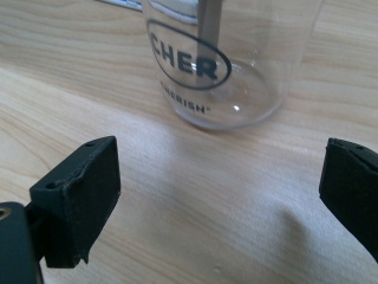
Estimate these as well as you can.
Relative to the camera, the surface at x=127, y=79 is deeper than the surface at x=256, y=245 by 2.3 in.
Relative to the camera, the surface at x=34, y=123 is deeper than the surface at x=180, y=174 by 0.9 in.
Relative to the camera, the surface at x=299, y=164 is deeper than the surface at x=12, y=257 by 3.0 in.
The z-distance from the camera to the surface at x=364, y=229 is 2.8 in.
The surface at x=12, y=257 and the surface at x=127, y=79 sit about 5.2 in from each other.
Measured in 3D, the distance from the surface at x=34, y=123 to the surface at x=364, y=229 is 6.5 in.
